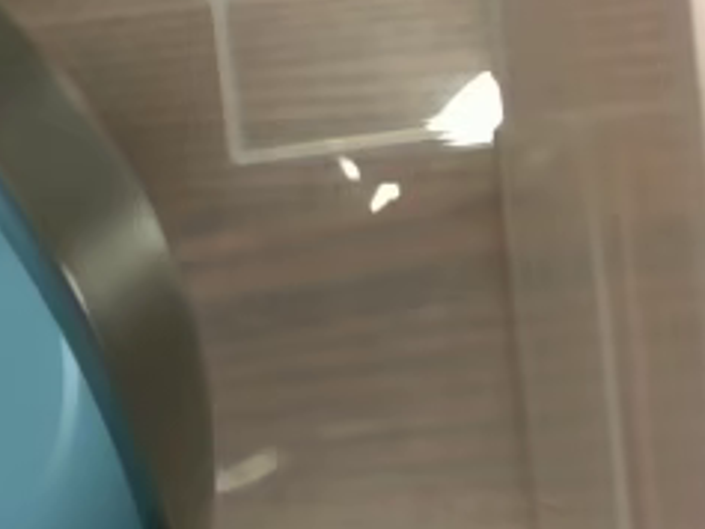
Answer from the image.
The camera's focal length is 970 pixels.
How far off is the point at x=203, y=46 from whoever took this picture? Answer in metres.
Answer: 0.256 metres.
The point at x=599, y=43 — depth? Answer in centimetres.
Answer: 25.0 centimetres.
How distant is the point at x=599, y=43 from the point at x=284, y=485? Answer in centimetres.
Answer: 13.8 centimetres.
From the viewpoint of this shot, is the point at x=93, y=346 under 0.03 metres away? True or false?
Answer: False.
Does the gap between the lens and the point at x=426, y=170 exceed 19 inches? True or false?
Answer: False.
